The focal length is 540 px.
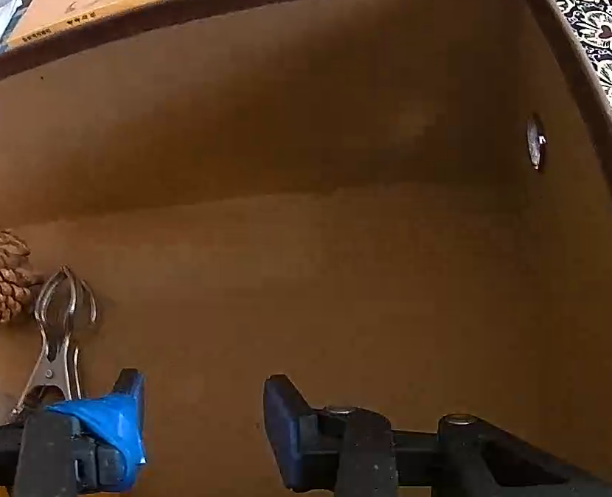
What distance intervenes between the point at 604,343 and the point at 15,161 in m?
0.253

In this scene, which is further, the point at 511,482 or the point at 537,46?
the point at 537,46

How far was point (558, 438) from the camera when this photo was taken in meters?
0.159

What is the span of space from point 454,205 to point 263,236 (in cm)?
8.5

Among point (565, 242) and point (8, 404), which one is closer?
point (565, 242)

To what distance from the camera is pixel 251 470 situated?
0.188 meters

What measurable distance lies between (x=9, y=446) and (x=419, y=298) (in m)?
0.162

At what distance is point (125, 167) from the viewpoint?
0.241 metres

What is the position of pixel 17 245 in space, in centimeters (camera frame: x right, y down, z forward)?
(-13.4, -0.1, 23.1)

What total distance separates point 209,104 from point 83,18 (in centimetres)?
28.9

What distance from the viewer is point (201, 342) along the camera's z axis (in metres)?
0.221

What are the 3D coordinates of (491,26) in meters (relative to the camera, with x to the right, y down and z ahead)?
(0.064, -0.073, 0.166)

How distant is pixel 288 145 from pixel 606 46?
19.6 cm

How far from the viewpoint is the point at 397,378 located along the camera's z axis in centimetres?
19.5

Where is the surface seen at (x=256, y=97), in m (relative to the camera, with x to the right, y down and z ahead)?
(-0.018, -0.058, 0.204)

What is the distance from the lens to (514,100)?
0.188 m

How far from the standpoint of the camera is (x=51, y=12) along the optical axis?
43.6cm

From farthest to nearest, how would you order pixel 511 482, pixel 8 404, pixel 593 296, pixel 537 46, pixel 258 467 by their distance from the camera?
pixel 8 404
pixel 258 467
pixel 537 46
pixel 593 296
pixel 511 482

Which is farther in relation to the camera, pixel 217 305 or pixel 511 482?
pixel 217 305

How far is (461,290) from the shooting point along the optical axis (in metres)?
0.208

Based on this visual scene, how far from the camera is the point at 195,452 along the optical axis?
19.5 centimetres

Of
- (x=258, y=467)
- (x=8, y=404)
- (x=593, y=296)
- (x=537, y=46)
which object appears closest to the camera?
(x=593, y=296)

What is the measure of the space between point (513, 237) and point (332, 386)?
94mm
